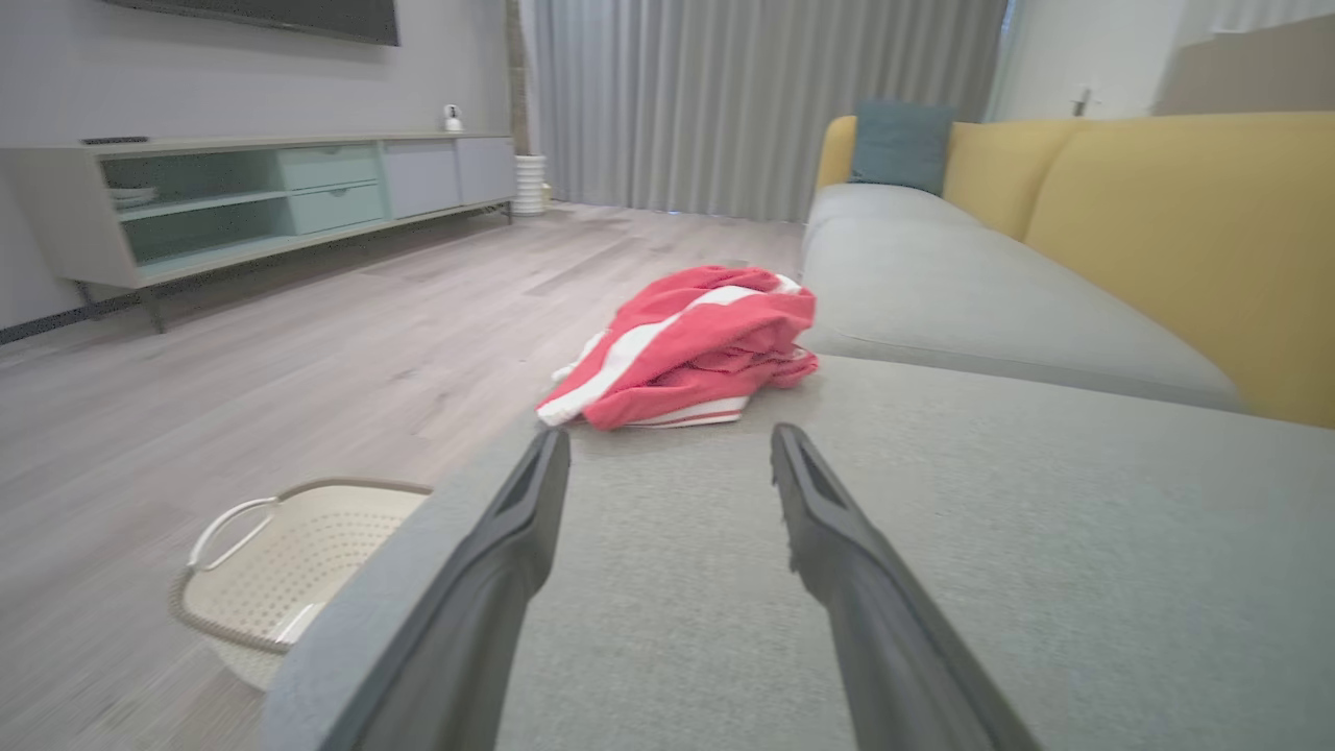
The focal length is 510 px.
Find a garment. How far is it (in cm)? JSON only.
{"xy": [693, 347], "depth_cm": 37.8}
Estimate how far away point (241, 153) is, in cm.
167.6
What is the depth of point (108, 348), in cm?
133.2
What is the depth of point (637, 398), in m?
0.361
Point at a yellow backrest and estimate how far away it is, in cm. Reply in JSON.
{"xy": [1184, 210], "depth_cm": 82.4}
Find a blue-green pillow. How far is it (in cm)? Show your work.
Location: (901, 128)
Edges: (857, 137), (945, 151)
Size in pixels = √((945 − 857)² + (151 − 137)²) = 89 px
Physical size ≈ 43.1 cm
Distance from the camera = focal length × physical size / size in pixels = 510 × 43.1 / 89 = 247.0 cm
